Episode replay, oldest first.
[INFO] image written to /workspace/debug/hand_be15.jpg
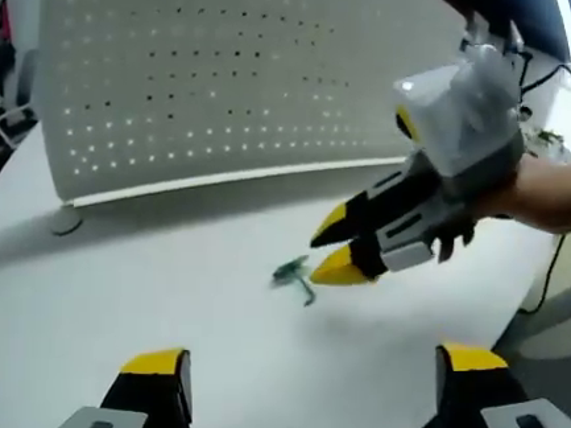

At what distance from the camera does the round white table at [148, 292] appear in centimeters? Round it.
The camera sees the round white table at [148, 292] at a depth of 23 cm.
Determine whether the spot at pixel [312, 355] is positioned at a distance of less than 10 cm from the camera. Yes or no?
No.
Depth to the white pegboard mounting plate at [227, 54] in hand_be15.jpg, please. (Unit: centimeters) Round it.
The white pegboard mounting plate at [227, 54] in hand_be15.jpg has a depth from the camera of 29 cm.
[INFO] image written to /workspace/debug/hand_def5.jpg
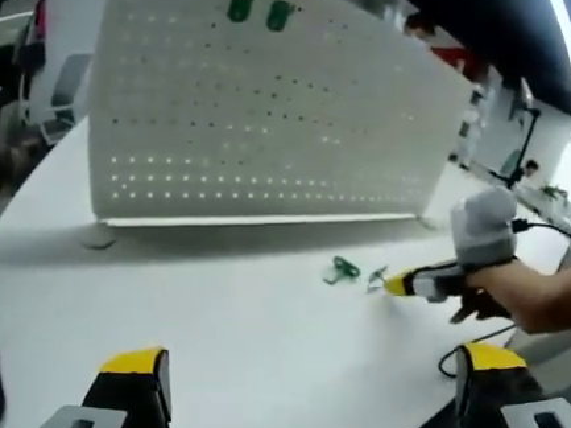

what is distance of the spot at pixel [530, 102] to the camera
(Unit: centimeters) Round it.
The spot at pixel [530, 102] has a depth from the camera of 138 cm.
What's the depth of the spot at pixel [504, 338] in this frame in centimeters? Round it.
Looking through the camera, the spot at pixel [504, 338] is about 31 cm away.
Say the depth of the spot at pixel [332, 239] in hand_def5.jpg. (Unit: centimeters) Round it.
Measured from the camera, the spot at pixel [332, 239] in hand_def5.jpg is 47 cm away.
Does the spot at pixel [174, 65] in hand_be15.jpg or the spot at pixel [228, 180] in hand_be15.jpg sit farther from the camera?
Between the spot at pixel [174, 65] in hand_be15.jpg and the spot at pixel [228, 180] in hand_be15.jpg, the one lying at greater depth is the spot at pixel [228, 180] in hand_be15.jpg.
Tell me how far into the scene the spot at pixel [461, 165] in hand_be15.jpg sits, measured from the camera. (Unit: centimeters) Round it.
Measured from the camera, the spot at pixel [461, 165] in hand_be15.jpg is 13 cm away.
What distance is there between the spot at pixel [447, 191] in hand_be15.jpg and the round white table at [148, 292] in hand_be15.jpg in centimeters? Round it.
As the crow flies, the spot at pixel [447, 191] in hand_be15.jpg to the round white table at [148, 292] in hand_be15.jpg is 25 cm.
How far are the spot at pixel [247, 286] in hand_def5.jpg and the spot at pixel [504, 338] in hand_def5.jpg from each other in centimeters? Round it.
Measured point to point, the spot at pixel [247, 286] in hand_def5.jpg and the spot at pixel [504, 338] in hand_def5.jpg are 41 cm apart.
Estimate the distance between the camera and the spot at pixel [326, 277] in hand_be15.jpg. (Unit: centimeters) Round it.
Measured from the camera, the spot at pixel [326, 277] in hand_be15.jpg is 20 cm away.
